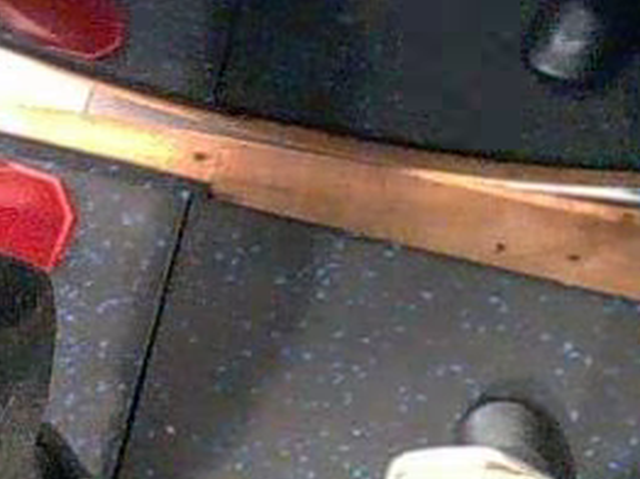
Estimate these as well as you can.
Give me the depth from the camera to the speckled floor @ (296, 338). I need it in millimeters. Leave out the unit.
650
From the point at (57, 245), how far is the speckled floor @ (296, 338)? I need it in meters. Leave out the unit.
0.181
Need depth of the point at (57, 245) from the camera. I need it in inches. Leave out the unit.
26.7
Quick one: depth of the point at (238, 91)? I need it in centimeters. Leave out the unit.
60.9
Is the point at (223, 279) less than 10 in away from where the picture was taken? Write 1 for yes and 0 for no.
0
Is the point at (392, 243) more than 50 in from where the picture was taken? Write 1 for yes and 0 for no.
0
